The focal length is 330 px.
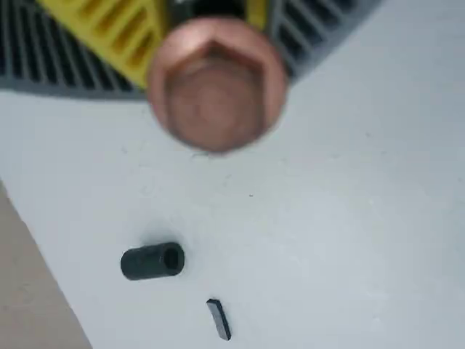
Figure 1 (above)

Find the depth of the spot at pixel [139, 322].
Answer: 0.206 metres
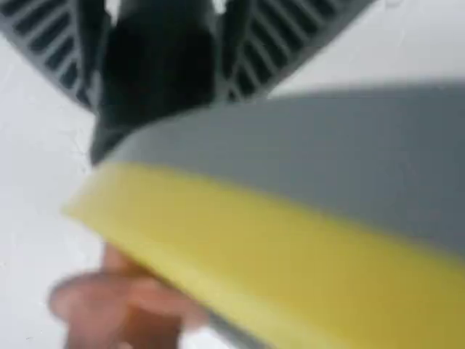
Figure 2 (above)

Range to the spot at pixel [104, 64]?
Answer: 0.062 metres
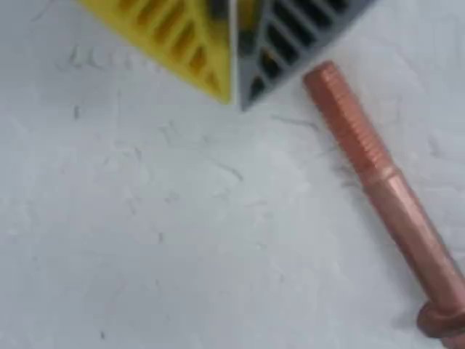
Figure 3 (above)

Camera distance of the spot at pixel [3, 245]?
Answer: 0.150 metres
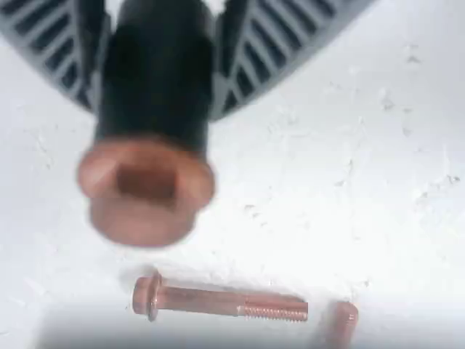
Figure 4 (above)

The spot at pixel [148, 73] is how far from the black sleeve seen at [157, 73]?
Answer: 0.003 metres
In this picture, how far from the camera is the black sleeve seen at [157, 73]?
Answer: 0.102 metres
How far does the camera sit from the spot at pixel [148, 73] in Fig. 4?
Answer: 0.101 metres
